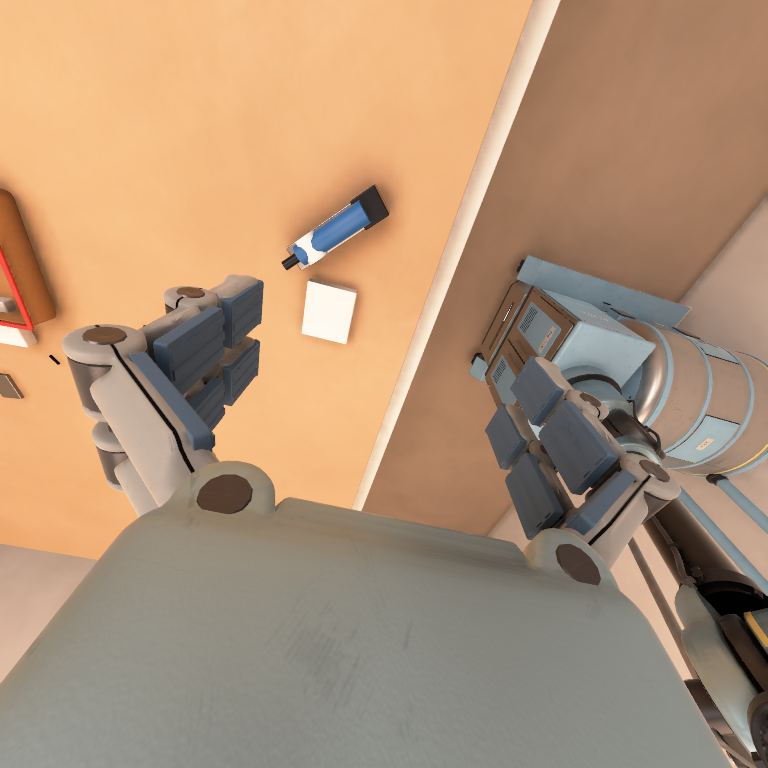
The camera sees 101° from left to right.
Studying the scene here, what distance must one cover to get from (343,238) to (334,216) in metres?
0.040

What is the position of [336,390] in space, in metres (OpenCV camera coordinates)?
(-0.096, 0.013, 0.632)

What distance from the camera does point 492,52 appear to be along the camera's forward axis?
1.187ft

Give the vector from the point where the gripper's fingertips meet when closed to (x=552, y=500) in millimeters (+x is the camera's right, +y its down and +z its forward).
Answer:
(57, 50, -39)

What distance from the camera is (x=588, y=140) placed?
106.2cm

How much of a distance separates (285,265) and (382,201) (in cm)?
15.8

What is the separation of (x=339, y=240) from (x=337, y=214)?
4.1 centimetres

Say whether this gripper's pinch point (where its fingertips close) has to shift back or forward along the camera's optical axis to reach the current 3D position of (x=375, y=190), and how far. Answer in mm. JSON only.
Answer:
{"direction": "forward", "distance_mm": 250}

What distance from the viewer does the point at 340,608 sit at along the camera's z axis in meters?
0.039

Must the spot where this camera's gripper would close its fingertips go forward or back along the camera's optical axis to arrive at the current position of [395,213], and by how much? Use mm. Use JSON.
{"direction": "forward", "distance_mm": 307}

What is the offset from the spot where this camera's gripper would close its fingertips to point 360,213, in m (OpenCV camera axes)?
(-0.032, -0.209, 0.251)

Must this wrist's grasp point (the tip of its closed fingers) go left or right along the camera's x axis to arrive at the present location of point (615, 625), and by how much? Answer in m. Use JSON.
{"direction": "right", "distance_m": 0.033}

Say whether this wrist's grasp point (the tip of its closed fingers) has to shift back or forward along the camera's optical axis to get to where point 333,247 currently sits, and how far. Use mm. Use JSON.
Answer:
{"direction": "forward", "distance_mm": 307}

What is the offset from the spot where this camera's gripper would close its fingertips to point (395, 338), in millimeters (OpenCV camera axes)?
(19, -73, 415)

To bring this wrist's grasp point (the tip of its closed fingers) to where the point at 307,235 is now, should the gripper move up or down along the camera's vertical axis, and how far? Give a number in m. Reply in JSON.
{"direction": "up", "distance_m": 0.190}

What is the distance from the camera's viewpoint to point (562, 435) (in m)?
0.110

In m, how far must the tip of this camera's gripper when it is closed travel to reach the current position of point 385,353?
0.435

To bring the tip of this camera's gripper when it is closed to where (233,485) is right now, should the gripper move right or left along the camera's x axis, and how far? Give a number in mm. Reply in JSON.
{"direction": "left", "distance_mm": 27}

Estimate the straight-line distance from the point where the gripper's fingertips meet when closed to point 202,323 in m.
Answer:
0.080

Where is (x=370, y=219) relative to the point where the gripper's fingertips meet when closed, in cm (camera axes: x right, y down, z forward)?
(-2.0, -21.0, 26.8)
